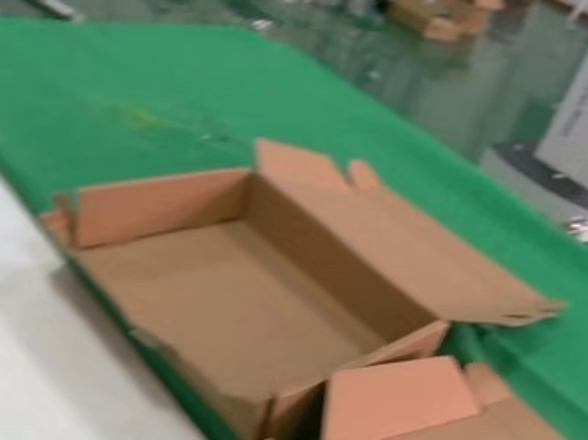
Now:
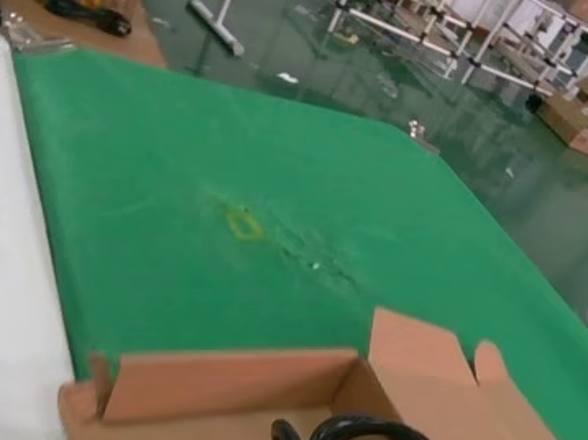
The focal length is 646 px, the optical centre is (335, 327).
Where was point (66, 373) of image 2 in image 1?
[37, 230]
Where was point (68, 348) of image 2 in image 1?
[33, 216]
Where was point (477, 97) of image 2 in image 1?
[326, 14]
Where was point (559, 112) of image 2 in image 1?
[406, 7]
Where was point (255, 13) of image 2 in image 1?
out of view
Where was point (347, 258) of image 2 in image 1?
[229, 127]
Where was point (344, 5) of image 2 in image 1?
out of view
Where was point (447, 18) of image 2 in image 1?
out of view
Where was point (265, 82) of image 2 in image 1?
hidden
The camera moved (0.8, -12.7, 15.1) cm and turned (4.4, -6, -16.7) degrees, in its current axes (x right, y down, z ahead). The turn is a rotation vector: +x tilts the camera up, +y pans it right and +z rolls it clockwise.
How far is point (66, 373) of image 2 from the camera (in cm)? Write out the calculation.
In image 1: (37, 230)
Lens distortion: small
With the camera's turn undone = (37, 230) rotated by (-4.4, 6, 16.7) degrees = (149, 215)
Parallax in y = 215 - 373 = -158 px
Pixels from centre = 215 - 327 = -112 px
Depth = (focal length * move down - pixels from centre * move ahead) / parallax = (646 * (-12.7) - (-112) * 15.1) / (-158) = (-8204.2 - (-1691.2)) / (-158) = -6513 / (-158) = 41.2 cm
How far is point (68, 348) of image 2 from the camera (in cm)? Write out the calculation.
In image 1: (33, 216)
Lens distortion: small
With the camera's turn undone = (33, 216) rotated by (-4.4, 6, 16.7) degrees = (149, 201)
Parallax in y = 201 - 348 = -147 px
Pixels from centre = 201 - 327 = -126 px
Depth = (focal length * move down - pixels from centre * move ahead) / parallax = (646 * (-12.7) - (-126) * 15.1) / (-147) = (-8204.2 - (-1902.6)) / (-147) = -6301.6 / (-147) = 42.9 cm
